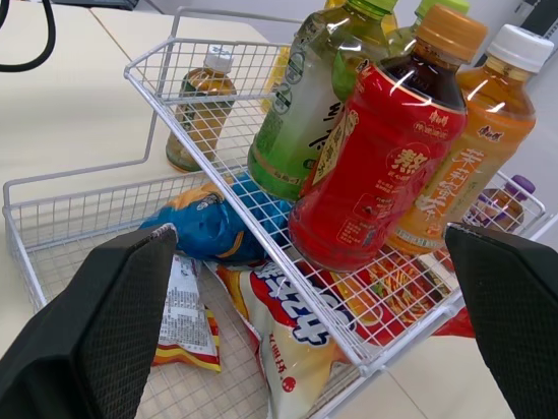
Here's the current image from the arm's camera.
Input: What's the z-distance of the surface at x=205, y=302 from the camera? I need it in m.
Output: 0.365 m
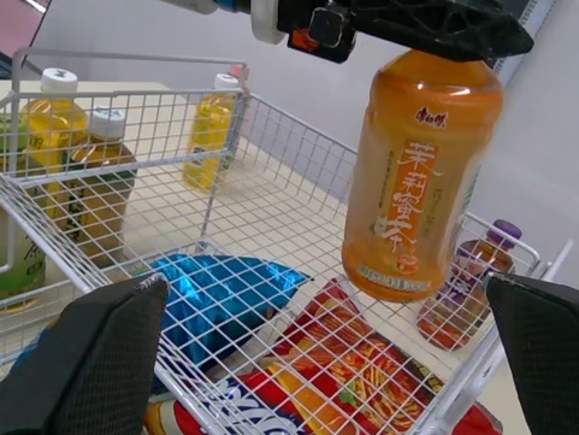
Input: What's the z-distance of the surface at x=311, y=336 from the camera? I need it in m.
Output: 0.336 m
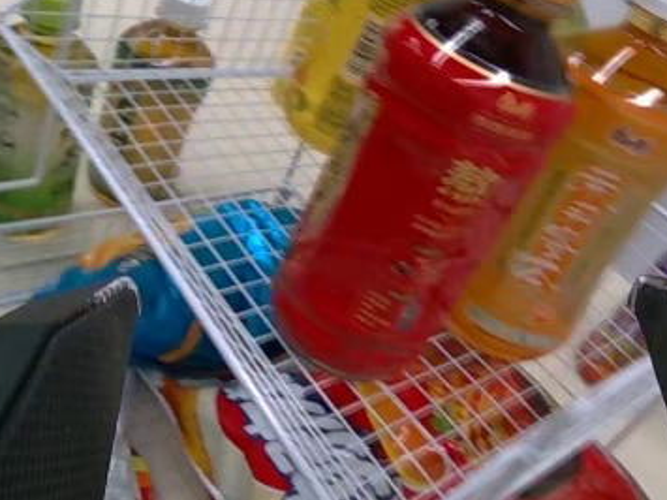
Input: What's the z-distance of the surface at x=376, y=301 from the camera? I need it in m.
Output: 0.242 m
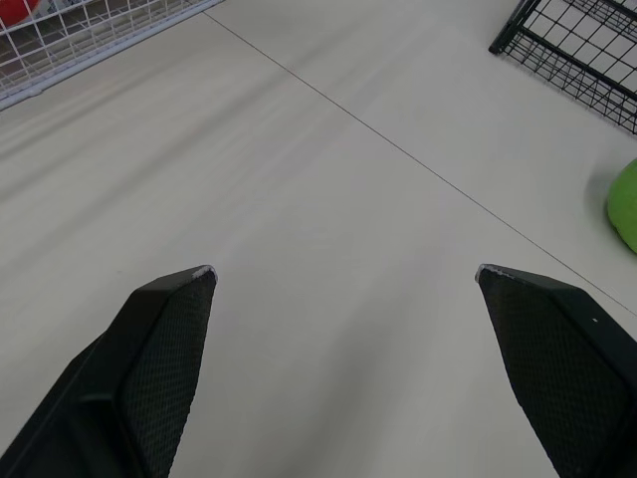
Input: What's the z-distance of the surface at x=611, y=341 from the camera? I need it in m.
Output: 0.063 m
